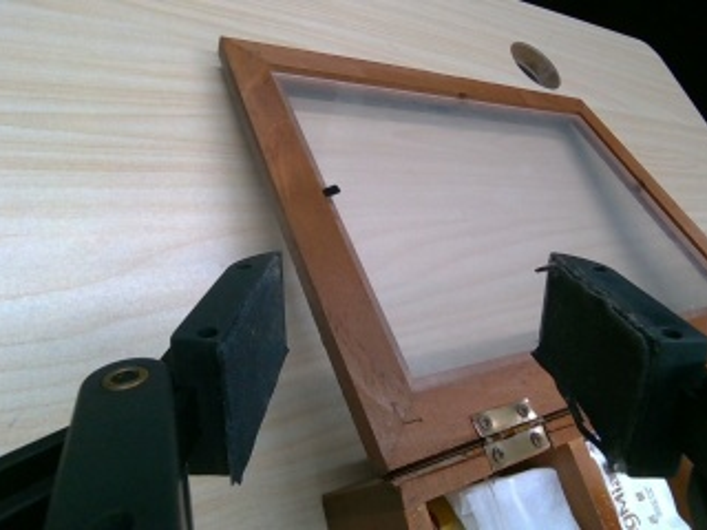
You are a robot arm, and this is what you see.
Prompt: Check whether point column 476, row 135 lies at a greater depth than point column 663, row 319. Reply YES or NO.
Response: YES

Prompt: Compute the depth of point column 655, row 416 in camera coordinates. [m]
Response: 0.070 m

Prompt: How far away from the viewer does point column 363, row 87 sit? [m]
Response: 0.252 m

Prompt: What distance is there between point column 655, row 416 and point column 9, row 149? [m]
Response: 0.200 m

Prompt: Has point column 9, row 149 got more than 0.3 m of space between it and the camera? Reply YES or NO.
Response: NO

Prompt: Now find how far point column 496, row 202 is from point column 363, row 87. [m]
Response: 0.094 m

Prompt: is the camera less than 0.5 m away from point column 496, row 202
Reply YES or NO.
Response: YES

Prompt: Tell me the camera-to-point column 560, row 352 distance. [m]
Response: 0.093 m

